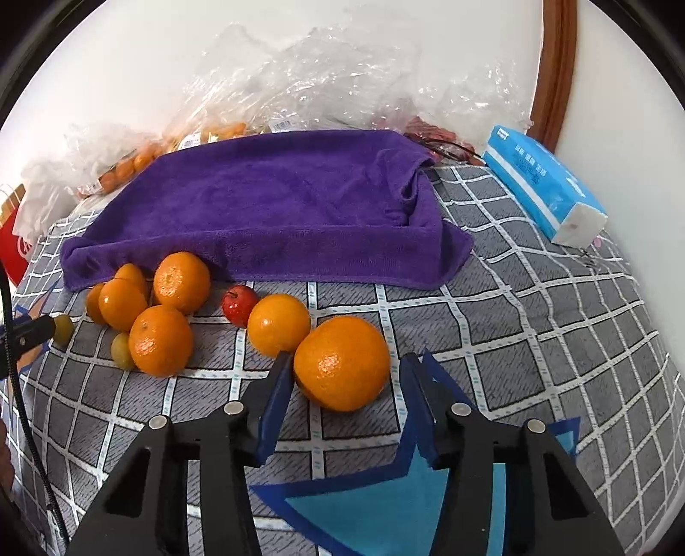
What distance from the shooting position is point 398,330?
0.469 ft

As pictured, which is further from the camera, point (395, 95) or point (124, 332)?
point (395, 95)

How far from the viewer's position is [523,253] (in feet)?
0.58

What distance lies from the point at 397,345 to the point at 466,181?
0.22 metres

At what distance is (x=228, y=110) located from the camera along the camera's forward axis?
0.31 metres

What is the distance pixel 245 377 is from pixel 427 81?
1.611 feet

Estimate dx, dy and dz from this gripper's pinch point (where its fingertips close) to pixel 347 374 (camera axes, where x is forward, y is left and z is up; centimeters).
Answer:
(-3.1, 0.1, 0.5)

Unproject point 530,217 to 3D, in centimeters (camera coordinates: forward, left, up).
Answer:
(20.7, -18.0, 7.3)

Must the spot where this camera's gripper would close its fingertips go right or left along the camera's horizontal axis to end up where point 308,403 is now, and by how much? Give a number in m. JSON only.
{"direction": "left", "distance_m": 0.020}

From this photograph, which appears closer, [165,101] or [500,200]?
[500,200]

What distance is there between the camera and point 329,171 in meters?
0.26

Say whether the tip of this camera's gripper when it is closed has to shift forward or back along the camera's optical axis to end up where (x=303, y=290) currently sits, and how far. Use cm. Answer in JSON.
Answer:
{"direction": "forward", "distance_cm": 3.5}

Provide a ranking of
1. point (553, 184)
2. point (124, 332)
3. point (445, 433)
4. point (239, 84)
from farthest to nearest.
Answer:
point (239, 84) → point (553, 184) → point (124, 332) → point (445, 433)

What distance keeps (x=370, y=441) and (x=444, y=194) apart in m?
0.23

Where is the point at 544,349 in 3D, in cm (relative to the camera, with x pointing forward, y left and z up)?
(12.9, -12.4, -3.6)

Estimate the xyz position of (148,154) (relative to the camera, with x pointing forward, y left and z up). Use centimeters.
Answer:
(32.4, 35.6, 24.7)

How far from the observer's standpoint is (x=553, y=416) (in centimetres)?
9.9

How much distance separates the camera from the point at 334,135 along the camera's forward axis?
0.28 meters

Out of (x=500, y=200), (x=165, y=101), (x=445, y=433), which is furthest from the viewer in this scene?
(x=165, y=101)

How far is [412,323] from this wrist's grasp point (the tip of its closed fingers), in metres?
0.04

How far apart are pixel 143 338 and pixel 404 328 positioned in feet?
0.47

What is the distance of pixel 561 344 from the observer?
0.427ft

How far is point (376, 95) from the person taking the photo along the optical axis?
254 mm

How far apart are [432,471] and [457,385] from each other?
0.05 meters

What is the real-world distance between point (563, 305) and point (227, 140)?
15.50 inches

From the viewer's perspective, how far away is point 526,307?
0.15m

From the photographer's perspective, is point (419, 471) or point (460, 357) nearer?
point (419, 471)
